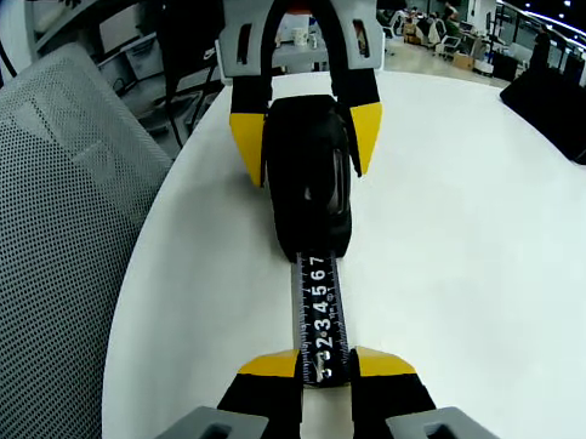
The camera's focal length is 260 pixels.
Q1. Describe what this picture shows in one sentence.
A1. Yellow-tipped grippers hold a black tape measure and the end of its pulled-out black tape with white numbers above a white table, with a grey mesh chair on the left and an office in the background.

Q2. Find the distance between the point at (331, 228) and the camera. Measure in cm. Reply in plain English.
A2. It's roughly 13.8 centimetres from the lens.

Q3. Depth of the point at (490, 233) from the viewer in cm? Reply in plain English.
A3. I'd say 15.6 centimetres.

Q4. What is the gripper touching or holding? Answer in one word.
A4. Tape

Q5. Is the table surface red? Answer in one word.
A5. No

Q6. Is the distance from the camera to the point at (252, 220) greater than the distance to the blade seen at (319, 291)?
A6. yep

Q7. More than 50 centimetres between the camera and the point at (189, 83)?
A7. yep

